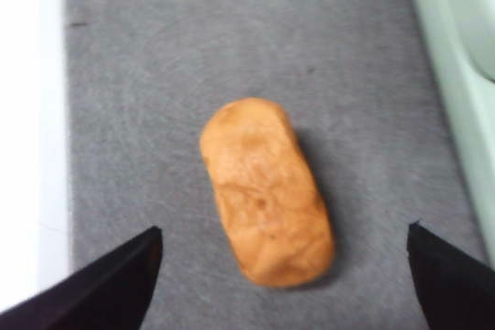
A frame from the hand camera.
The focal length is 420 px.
The potato, length end to end (cm)? 9.3
With the gripper opened to 8.4 cm, will the potato fit between the fingers? Return a boolean. True
